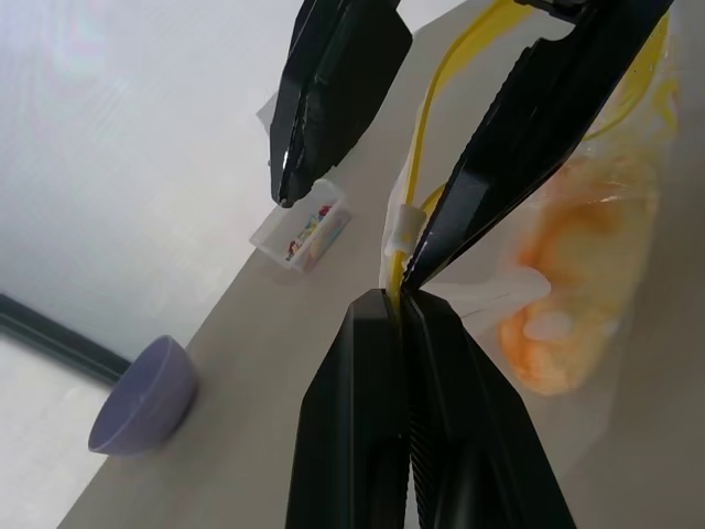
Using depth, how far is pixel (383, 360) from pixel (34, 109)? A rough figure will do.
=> Approx. 81cm
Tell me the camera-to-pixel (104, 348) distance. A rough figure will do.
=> Approx. 77cm
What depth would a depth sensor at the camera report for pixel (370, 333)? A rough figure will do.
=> Approx. 7cm
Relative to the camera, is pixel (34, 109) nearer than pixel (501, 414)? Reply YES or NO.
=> NO
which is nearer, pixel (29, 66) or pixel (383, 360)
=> Pixel (383, 360)
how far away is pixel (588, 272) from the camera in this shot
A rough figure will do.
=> Approx. 17cm
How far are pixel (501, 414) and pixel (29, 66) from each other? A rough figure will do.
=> Approx. 84cm
